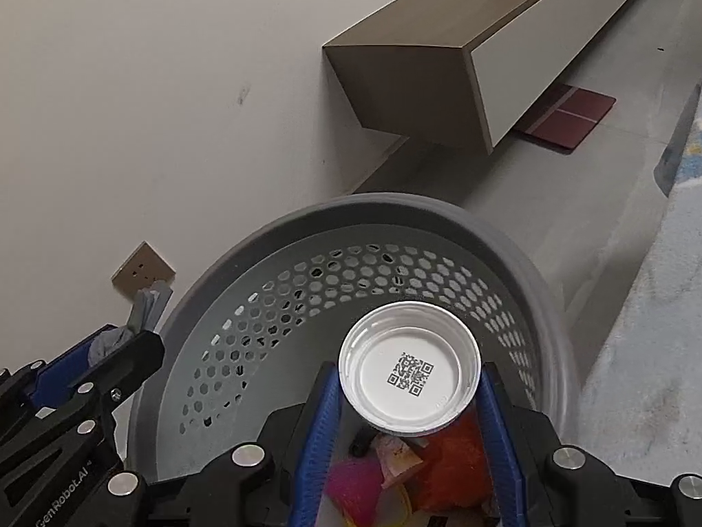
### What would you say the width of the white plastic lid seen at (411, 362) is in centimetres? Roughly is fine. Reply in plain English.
4 centimeters wide.

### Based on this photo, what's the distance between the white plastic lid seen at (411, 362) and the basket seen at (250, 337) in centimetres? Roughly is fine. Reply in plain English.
Close to 22 centimeters.

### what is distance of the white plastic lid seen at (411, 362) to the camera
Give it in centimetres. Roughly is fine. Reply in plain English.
13 centimeters or so.

